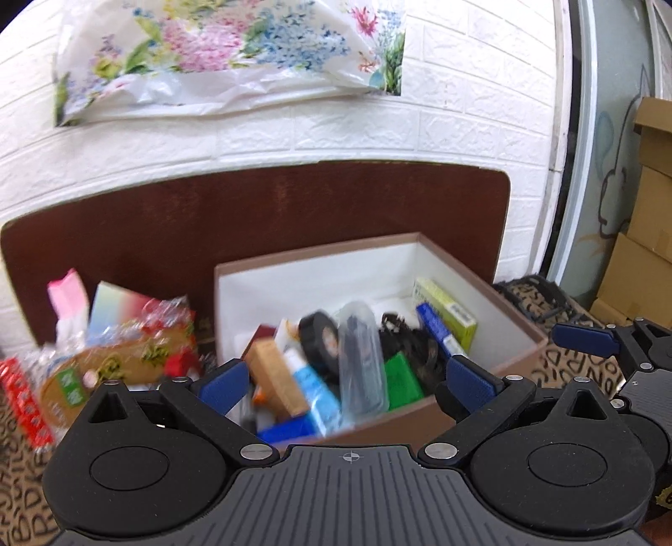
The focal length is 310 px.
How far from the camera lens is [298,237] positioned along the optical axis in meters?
0.41

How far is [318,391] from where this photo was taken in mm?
289

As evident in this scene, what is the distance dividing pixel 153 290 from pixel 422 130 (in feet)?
1.49

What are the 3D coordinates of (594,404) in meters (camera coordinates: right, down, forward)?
(0.072, 0.035, 0.067)

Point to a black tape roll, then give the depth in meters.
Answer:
[319, 340], 0.315 meters

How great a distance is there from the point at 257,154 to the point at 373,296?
27.0 cm

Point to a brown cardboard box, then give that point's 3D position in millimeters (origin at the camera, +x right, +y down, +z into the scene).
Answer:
[521, 324], at (182, 40, 295)

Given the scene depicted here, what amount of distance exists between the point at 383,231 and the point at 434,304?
12.8cm

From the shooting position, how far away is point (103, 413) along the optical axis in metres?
0.07

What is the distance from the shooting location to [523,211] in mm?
615

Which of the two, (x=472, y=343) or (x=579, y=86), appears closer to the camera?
(x=472, y=343)

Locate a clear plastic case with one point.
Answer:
[361,361]

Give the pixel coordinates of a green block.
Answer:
(403, 378)

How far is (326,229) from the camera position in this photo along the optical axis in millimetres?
416

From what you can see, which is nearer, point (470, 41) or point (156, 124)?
point (156, 124)

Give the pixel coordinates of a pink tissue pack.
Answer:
(67, 294)

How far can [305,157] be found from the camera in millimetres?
392

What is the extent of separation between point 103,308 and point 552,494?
397 millimetres

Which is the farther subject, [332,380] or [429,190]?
[429,190]

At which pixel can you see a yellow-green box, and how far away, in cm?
(445,311), 39.1 cm

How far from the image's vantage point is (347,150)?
0.41 metres

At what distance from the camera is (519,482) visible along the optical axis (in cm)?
4.6

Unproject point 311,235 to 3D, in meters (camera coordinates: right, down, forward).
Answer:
(-0.051, -0.067, 0.411)
